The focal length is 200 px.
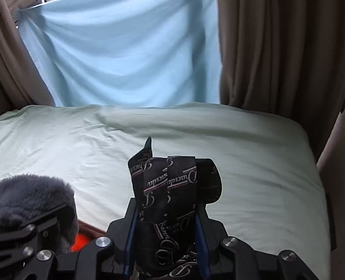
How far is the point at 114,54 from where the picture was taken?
0.94 meters

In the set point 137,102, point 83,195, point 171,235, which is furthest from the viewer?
point 137,102

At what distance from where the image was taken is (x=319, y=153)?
716 millimetres

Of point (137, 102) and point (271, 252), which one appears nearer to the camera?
point (271, 252)

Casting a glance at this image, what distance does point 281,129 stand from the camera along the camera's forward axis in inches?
23.49

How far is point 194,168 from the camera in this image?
0.11m

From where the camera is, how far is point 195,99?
1.03m

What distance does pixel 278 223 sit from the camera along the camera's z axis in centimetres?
40.3

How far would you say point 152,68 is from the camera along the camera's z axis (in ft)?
3.13

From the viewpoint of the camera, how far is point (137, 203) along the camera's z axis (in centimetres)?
10.2

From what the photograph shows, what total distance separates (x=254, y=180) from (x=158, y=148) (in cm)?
31.3

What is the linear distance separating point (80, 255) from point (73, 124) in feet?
2.90

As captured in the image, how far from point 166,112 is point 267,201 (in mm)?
460

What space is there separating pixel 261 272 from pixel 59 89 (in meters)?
1.44

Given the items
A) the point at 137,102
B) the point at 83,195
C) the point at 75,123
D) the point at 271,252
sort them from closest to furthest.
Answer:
the point at 271,252 < the point at 83,195 < the point at 75,123 < the point at 137,102

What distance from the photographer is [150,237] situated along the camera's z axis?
0.296ft

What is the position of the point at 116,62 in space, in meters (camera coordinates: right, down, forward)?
(-0.291, -0.412, 0.964)

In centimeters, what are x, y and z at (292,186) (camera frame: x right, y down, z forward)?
(33.6, 12.4, 46.8)

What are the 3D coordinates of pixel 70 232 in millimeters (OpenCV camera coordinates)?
(-83, 75, 133)

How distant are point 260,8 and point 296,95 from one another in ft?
1.28

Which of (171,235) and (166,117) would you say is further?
(166,117)

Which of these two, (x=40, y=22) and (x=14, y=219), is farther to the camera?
(x=40, y=22)

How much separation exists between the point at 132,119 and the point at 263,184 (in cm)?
51.2
